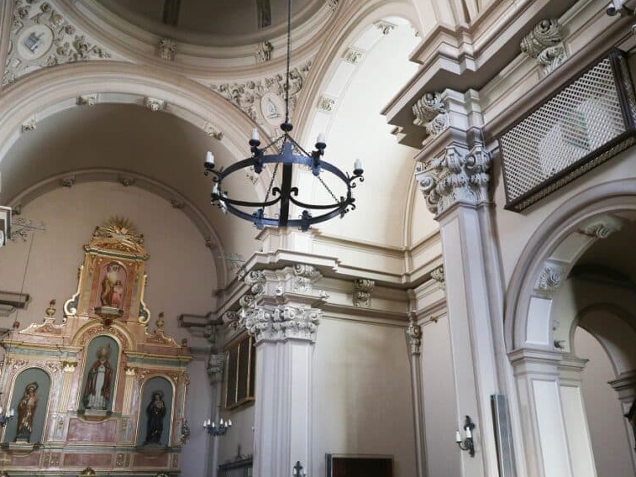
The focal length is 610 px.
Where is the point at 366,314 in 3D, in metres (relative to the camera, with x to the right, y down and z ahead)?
(0.91, 1.41, 11.26)

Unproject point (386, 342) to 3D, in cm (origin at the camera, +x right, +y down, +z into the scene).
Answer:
(127, 193, 1131)

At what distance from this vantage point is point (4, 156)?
10.6 metres

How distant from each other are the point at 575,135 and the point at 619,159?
0.53 meters

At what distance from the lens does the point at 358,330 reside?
11.2 meters

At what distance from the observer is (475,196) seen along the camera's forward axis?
647cm

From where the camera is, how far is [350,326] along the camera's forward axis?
1112 centimetres

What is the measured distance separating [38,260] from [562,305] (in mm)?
11017

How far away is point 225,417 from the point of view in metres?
13.1

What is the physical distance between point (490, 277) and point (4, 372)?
10085 mm

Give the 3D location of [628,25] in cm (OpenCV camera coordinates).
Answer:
(261, -179, 508)

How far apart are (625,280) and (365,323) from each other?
5.07 m

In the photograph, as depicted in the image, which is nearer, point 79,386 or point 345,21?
point 345,21

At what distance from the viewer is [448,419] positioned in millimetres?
10054

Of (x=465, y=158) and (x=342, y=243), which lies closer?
(x=465, y=158)

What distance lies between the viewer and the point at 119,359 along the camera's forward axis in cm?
1320

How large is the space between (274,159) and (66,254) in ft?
29.2

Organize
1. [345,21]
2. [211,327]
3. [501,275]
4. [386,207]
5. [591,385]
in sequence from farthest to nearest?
[211,327] → [386,207] → [345,21] → [591,385] → [501,275]

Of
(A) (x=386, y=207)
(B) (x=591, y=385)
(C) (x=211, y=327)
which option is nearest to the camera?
(B) (x=591, y=385)

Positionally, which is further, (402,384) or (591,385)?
(402,384)

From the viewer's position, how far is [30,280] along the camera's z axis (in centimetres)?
1319

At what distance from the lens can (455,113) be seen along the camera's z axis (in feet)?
21.9

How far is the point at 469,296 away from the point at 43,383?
31.8 feet
